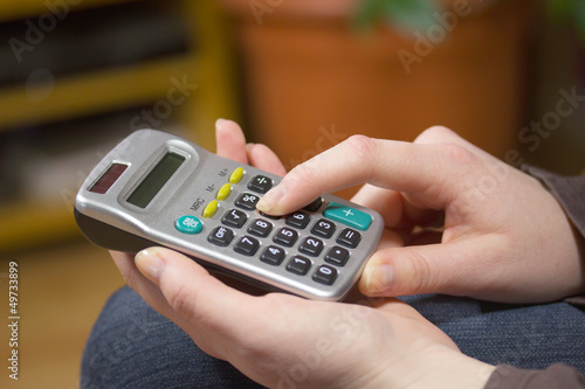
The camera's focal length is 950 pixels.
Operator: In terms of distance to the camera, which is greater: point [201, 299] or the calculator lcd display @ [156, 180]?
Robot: calculator lcd display @ [156, 180]
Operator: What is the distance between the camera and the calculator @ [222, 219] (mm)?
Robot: 362
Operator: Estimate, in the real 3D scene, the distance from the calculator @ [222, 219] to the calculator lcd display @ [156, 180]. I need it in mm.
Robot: 34
